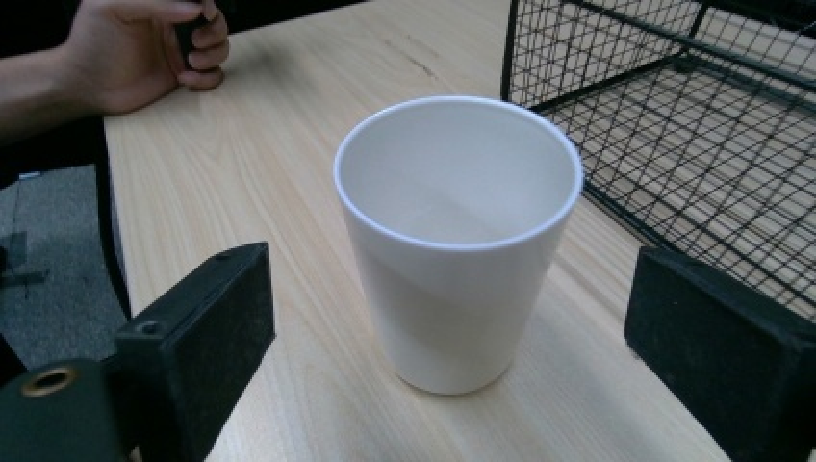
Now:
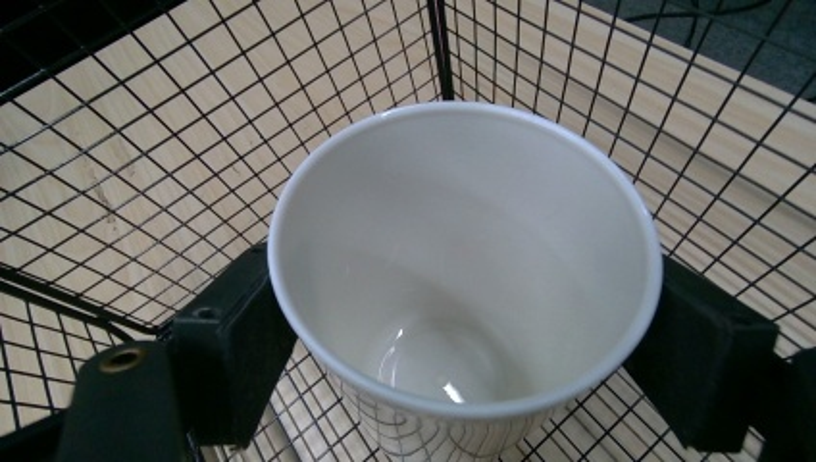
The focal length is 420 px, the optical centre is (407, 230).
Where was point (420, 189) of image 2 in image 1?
out of view
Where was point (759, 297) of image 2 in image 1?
out of view
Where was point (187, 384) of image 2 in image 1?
on the gripper
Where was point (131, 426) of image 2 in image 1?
on the gripper
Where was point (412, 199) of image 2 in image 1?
out of view
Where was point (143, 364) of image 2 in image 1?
on the gripper
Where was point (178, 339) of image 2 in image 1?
on the gripper
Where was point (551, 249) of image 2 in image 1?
out of view
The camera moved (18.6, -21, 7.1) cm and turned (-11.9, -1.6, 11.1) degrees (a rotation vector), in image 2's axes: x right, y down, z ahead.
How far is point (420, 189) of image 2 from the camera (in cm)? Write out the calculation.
In image 1: out of view, so can't triangulate
Depth by eye ≈ 9.8 cm
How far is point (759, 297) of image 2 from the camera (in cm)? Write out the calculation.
In image 1: out of view, so can't triangulate
Depth by eye ≈ 17.8 cm
